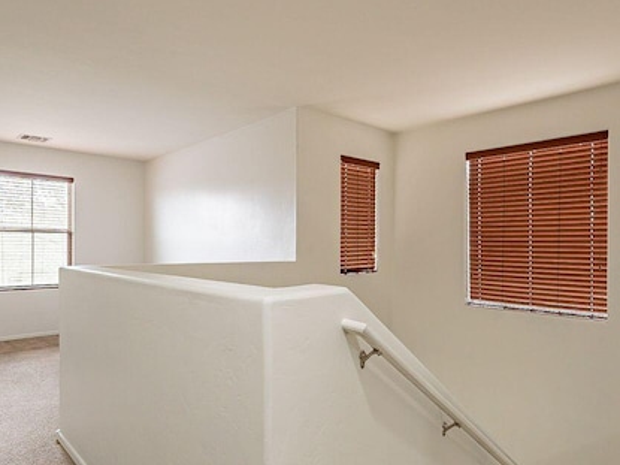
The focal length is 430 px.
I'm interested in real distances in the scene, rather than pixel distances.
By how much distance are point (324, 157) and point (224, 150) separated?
1.49m

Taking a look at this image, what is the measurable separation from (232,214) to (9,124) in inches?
104

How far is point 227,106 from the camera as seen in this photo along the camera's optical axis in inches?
167

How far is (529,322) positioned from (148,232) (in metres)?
5.66

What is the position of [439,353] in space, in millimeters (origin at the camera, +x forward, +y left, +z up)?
(4429, -1384, -1284)

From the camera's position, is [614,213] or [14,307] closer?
[614,213]

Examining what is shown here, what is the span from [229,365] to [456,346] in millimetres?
3546

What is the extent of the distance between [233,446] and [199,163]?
192 inches

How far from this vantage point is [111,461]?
2.18m

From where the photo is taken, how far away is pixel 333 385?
134 cm

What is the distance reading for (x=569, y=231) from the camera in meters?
3.62

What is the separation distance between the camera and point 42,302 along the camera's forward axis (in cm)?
619

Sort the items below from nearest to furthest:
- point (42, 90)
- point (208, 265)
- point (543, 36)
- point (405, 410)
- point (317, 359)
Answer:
point (317, 359) → point (405, 410) → point (543, 36) → point (208, 265) → point (42, 90)

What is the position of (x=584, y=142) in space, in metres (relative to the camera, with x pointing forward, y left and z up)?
(3.54, -2.34, 0.76)

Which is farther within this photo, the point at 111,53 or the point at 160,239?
the point at 160,239

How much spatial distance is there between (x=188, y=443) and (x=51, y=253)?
228 inches

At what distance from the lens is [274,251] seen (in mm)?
4417

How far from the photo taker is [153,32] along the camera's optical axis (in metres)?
2.76

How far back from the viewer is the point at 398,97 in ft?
12.6

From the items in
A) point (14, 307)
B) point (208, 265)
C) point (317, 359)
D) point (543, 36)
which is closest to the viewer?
point (317, 359)

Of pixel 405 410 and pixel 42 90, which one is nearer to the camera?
pixel 405 410

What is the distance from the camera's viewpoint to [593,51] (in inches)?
111

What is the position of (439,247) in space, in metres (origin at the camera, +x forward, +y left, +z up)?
(4.54, -1.41, -0.16)
